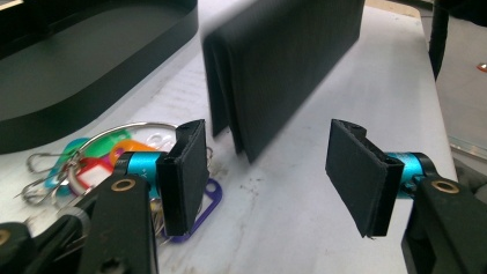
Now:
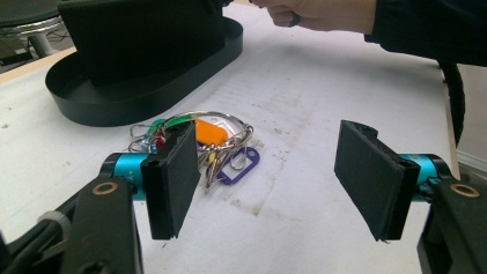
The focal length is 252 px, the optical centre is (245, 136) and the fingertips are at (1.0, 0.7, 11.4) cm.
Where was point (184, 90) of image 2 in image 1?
[121, 87]
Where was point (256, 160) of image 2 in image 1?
[217, 197]
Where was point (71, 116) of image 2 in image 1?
out of view
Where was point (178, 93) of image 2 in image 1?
[113, 91]
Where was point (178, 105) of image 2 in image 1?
[109, 113]
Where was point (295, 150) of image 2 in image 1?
[270, 176]
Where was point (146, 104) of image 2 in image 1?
[62, 112]
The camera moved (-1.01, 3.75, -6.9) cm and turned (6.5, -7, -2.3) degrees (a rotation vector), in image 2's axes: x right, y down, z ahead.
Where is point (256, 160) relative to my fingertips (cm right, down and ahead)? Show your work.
Same point in image 1: (217, 197)
Lens distortion: small
Corrected for the turn = (217, 197) rotated by (-6.5, 7, 2.3) degrees = (244, 227)
Shift in y = 227 - 160 = 67 px
Pixels from centre = 227 - 136 = 91 px
Depth = (focal length × move down - pixels from centre × move ahead) / shift = (252 × 3.75 - 91 × (-6.9)) / 67 = (945 - (-627.9)) / 67 = 1572.9 / 67 = 23.5 cm
Right of the camera = (x - centre x) × depth / focal length = (256 - 245) × 23.5 / 252 = 1.0 cm
Down from the camera = (y - centre y) × depth / focal length = (160 - 136) × 23.5 / 252 = 2.2 cm
From the fingertips = (right, down, depth) - fingertips = (1.0, 2.2, 23.5) - (1.0, 0.7, 11.4) = (0.0, 1.5, 12.1) cm
Between the fingers? no
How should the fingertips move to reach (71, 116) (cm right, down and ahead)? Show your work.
Same point in image 1: out of view, so can't triangulate
Depth ≈ 26.0 cm
Right of the camera ≈ -18.2 cm
Down from the camera ≈ -2.1 cm
From the fingertips = (right, down, depth) - fingertips = (-18.2, -2.1, 26.0) - (1.0, 0.7, 11.4) = (-19.2, -2.8, 14.6) cm
Between the fingers? no
